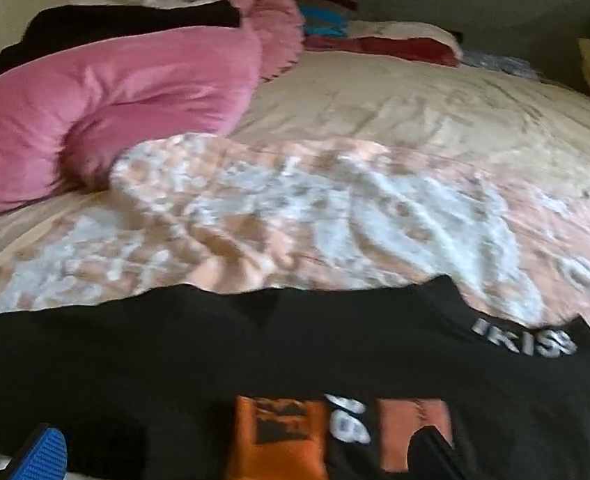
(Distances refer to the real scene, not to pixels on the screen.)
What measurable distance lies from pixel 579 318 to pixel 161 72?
23.69 inches

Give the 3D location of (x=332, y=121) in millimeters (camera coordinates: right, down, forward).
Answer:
(71, -214, 752)

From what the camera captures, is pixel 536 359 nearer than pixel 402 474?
No

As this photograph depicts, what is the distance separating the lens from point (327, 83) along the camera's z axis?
3.373ft

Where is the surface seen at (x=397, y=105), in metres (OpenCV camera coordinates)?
(0.221, -0.289, 0.866)

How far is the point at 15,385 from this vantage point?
0.234 meters

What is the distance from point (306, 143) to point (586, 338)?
0.427 meters

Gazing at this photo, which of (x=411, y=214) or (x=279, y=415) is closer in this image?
(x=279, y=415)

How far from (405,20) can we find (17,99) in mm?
1611

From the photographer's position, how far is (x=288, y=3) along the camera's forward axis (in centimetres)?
152.3

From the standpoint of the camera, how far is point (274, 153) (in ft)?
1.843

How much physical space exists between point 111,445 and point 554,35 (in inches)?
80.45

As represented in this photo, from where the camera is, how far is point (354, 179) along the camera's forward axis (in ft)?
1.672

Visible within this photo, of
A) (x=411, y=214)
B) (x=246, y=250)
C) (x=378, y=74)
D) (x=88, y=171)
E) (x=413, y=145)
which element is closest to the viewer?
(x=246, y=250)

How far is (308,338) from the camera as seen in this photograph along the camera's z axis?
273 millimetres

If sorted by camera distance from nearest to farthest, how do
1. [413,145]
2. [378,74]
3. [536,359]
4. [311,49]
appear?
[536,359] → [413,145] → [378,74] → [311,49]

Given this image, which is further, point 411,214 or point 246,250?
point 411,214

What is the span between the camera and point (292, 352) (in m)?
0.263

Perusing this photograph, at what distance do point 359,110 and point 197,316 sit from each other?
64.9 cm

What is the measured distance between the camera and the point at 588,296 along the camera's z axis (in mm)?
346

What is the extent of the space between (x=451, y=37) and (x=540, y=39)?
1.374ft

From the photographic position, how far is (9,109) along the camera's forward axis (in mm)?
458

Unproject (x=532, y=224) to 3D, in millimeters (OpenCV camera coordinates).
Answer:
(283, -29, 454)
